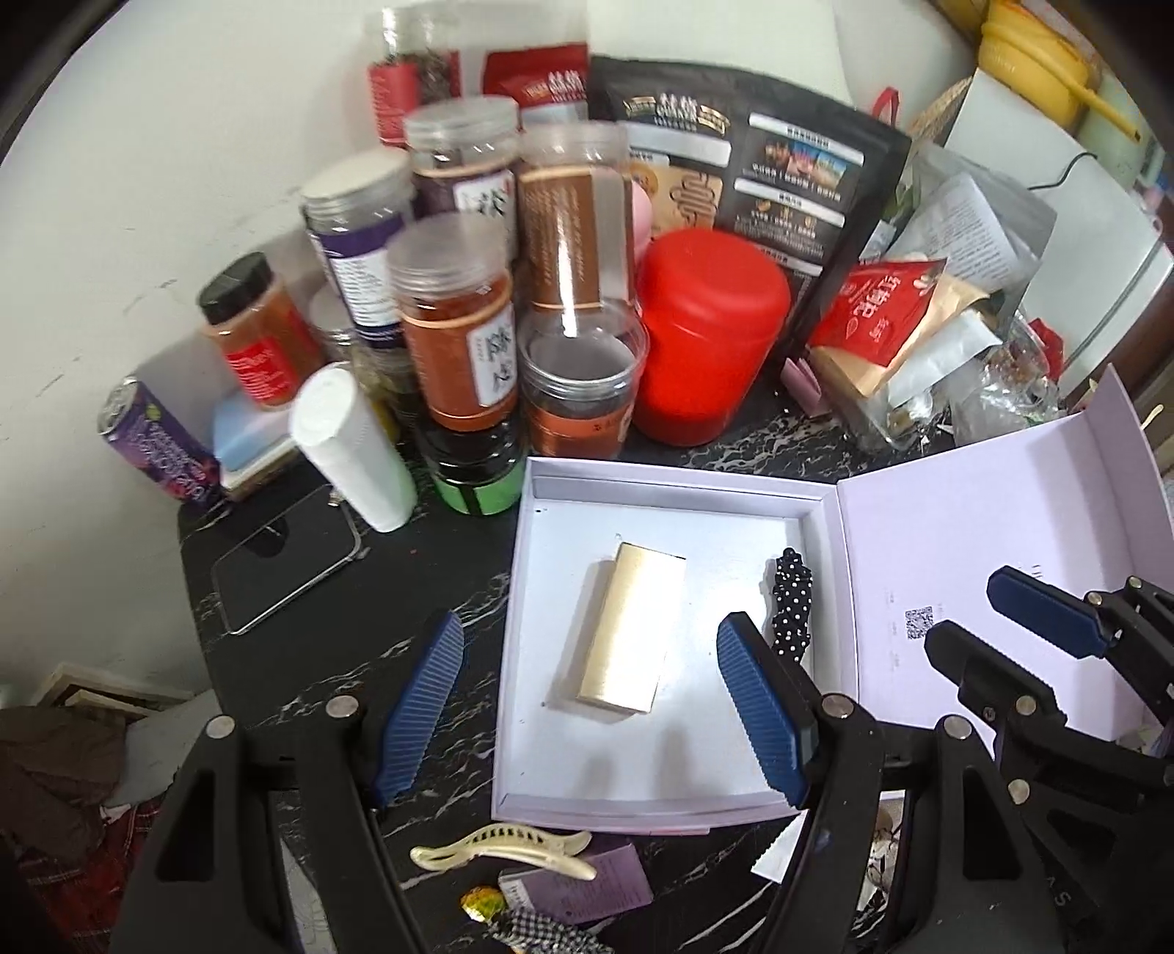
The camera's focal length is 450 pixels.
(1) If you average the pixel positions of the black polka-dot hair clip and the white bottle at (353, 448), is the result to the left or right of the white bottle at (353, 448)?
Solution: right
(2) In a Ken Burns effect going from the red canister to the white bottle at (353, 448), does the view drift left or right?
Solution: left
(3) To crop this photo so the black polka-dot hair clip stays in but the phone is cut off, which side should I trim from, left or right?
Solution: left
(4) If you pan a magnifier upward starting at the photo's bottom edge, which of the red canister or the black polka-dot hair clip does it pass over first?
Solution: the black polka-dot hair clip
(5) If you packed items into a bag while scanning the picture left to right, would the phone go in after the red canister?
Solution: no
